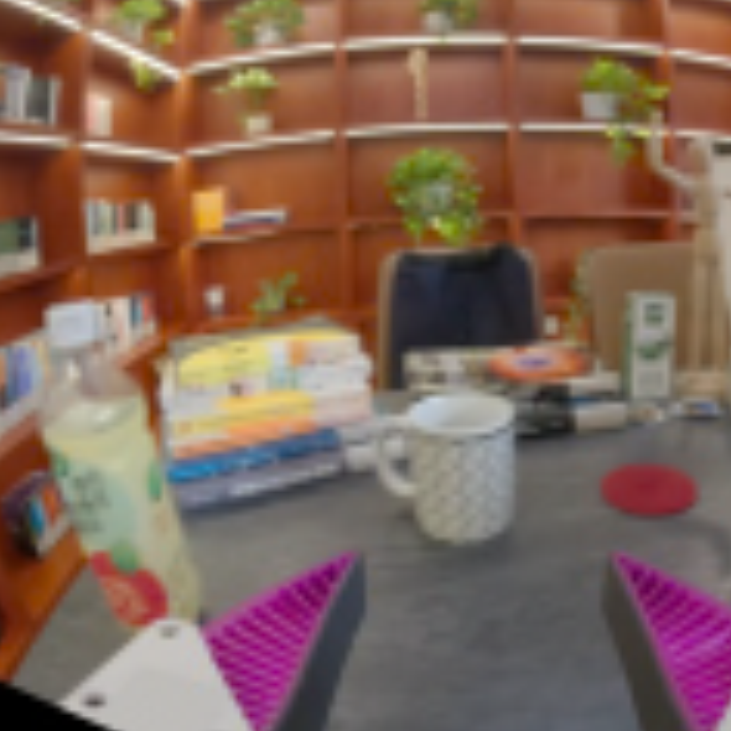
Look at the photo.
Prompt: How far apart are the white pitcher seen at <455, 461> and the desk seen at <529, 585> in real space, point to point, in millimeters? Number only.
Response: 101

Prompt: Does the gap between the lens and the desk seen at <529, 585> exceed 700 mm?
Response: no

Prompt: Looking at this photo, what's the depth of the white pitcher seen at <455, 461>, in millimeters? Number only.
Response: 368

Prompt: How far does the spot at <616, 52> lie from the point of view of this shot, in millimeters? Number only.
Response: 2169

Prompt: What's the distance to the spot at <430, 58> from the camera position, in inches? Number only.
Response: 91.8

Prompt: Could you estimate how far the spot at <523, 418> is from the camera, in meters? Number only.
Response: 0.536

